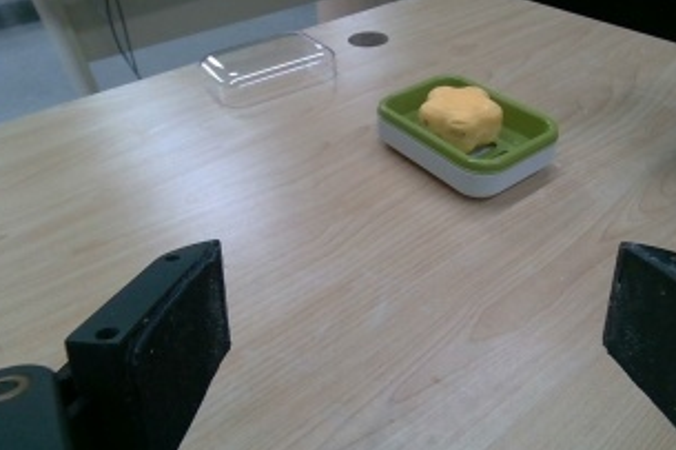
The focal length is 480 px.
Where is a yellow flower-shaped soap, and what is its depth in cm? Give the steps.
Location: (459, 114)
Edge pixels: (429, 93), (497, 135)
Apparent size = sqrt((497 - 429)**2 + (135 - 93)**2) = 80 px
True size ~ 6.4 cm
Distance from the camera = focal length * true size / apparent size = 480 * 6.4 / 80 = 38.4 cm
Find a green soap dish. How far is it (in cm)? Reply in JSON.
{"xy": [479, 174], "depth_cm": 33.7}
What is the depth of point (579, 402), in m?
0.24
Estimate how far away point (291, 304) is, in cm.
29.7
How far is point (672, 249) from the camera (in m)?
0.31
